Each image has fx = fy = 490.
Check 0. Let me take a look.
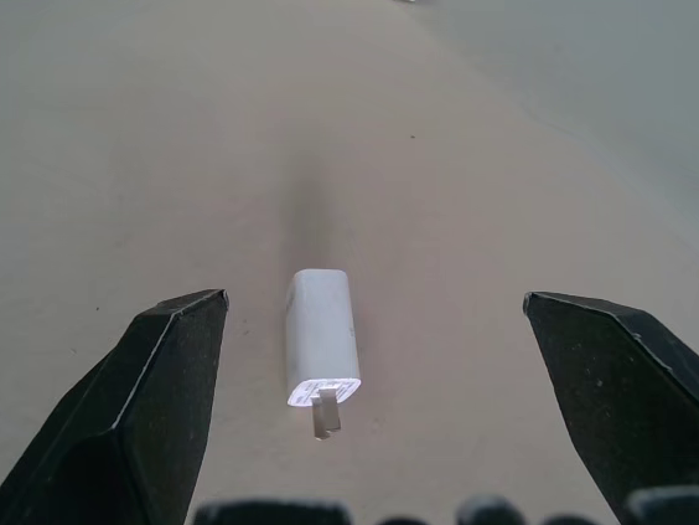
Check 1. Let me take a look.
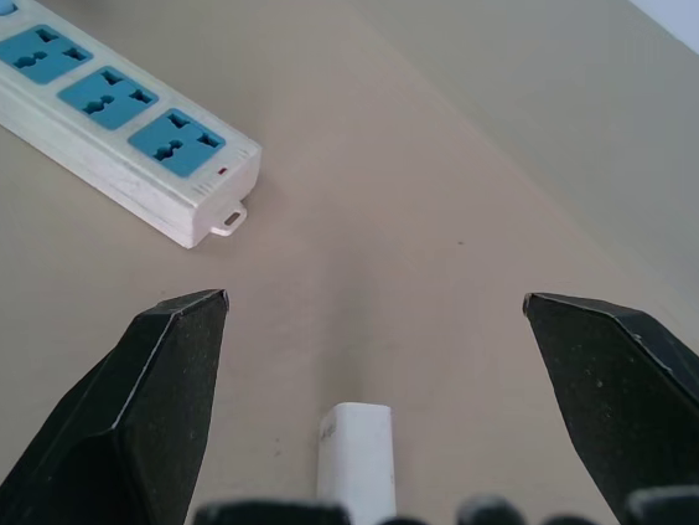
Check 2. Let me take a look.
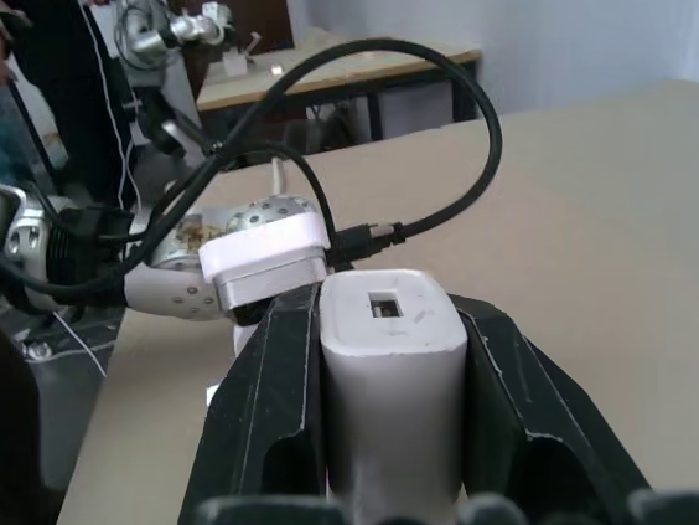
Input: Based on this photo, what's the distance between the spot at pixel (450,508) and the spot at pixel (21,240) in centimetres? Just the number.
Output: 27.7
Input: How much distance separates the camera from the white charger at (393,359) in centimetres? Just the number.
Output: 6.8
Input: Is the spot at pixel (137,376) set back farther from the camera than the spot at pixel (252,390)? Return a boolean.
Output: True
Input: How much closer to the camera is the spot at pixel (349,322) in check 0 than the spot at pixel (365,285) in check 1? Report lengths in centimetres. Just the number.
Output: 6.0
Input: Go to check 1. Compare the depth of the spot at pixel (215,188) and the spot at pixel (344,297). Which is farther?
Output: spot at pixel (344,297)
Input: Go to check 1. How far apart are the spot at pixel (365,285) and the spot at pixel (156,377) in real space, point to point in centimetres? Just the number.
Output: 16.9
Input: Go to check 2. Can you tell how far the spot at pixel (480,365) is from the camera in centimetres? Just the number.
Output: 6.9
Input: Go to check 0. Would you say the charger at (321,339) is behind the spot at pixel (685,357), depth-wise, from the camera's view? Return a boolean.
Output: True
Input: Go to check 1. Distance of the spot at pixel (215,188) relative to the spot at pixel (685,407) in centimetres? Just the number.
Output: 16.9
